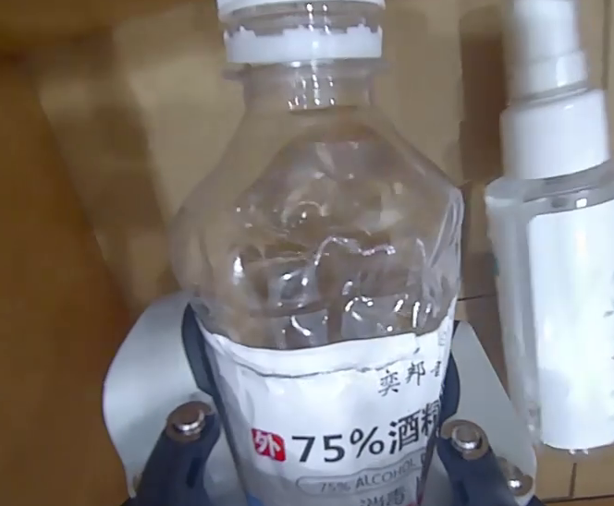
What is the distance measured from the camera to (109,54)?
0.151m

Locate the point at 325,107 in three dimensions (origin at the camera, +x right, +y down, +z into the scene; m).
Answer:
(0.003, -0.026, 0.084)

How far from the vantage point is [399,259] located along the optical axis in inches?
3.14

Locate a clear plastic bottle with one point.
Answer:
(313,207)

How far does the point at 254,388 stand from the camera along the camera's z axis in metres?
0.085

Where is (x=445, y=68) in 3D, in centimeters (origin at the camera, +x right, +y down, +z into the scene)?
(4.0, -5.2, 13.3)

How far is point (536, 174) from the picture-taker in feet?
0.377

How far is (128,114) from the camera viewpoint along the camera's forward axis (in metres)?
0.156

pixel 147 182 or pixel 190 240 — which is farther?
pixel 147 182

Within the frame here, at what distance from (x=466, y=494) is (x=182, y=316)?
0.254 ft

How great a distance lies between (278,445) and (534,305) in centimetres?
8.2

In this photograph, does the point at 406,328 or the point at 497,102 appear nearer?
the point at 406,328

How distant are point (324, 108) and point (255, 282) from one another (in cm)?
3.3

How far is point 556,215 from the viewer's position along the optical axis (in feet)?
0.363

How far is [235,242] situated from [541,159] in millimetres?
82

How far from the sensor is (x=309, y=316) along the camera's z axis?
3.07 inches

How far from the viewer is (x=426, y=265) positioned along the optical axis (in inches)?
3.23

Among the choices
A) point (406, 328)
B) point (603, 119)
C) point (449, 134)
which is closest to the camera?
point (406, 328)
